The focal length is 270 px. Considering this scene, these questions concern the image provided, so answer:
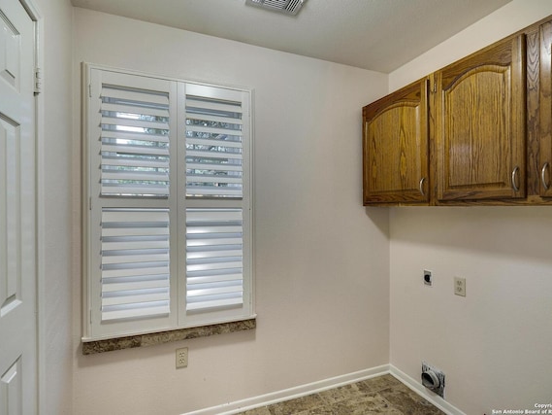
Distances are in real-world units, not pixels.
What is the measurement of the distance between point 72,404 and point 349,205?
2.19m

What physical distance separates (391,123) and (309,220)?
88 centimetres

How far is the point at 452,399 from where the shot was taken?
1.88 m

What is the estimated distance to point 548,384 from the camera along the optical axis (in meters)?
1.45

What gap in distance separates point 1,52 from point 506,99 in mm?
2007

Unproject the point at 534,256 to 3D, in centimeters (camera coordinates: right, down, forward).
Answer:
(135, 25, 150)

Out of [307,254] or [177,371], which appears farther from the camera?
[307,254]

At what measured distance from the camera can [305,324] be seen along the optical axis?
2058 mm

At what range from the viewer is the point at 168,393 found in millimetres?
1698

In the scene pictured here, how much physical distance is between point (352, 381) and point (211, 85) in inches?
96.0

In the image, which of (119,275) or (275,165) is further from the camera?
(275,165)

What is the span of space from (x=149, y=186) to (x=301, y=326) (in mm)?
1446

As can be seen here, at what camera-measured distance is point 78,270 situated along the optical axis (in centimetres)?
151

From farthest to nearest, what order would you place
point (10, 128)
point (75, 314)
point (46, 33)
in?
point (75, 314) > point (46, 33) > point (10, 128)

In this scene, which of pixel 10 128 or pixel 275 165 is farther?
pixel 275 165

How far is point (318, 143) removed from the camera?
6.93ft

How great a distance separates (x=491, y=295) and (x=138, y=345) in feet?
6.94

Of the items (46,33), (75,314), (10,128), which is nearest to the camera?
(10,128)

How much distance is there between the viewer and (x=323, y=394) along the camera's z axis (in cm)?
205

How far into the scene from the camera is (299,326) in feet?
6.69

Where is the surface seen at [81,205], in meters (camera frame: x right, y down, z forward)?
(-1.11, -0.01, 1.51)

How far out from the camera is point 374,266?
2.31 meters

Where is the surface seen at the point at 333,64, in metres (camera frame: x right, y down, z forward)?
(0.44, -1.12, 2.17)
